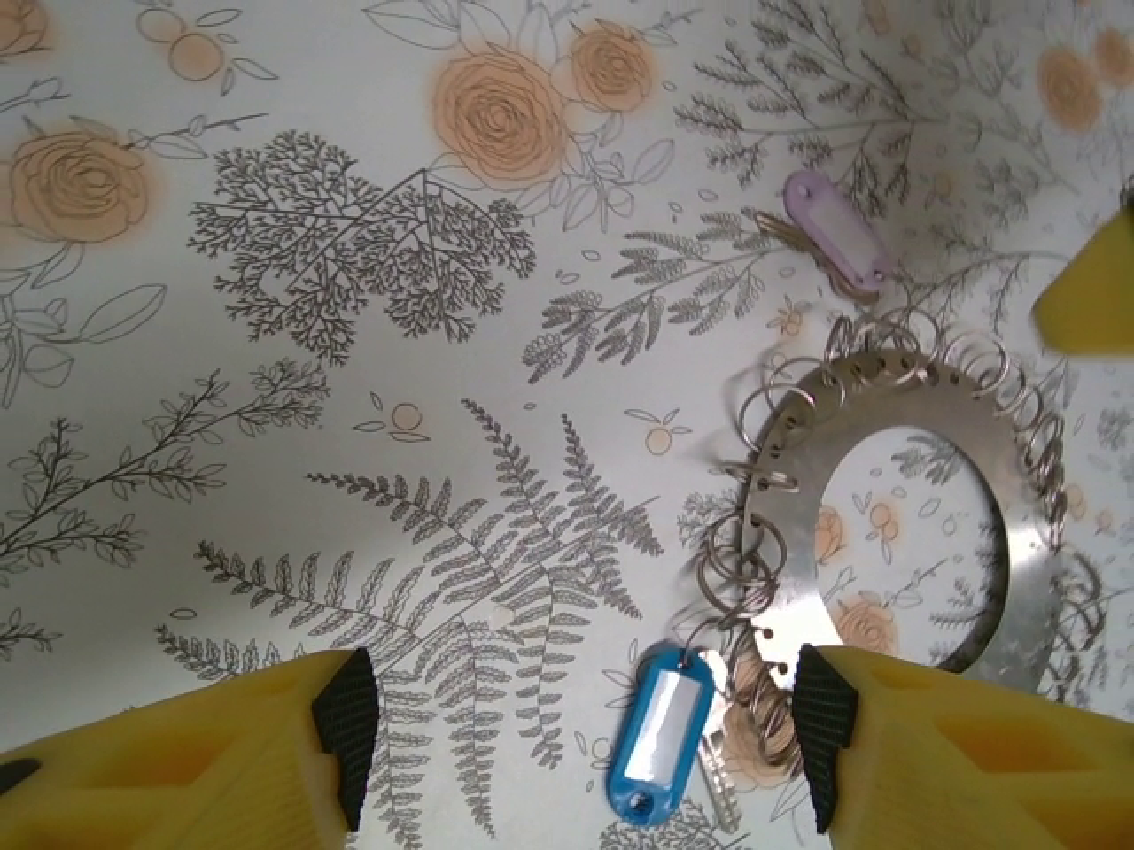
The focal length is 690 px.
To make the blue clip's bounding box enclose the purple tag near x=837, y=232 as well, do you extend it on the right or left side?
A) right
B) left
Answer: A)
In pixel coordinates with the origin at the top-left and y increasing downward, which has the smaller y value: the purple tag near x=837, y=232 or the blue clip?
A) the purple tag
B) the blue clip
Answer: A)
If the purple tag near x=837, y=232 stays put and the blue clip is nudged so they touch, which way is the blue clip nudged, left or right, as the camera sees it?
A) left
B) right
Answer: B)
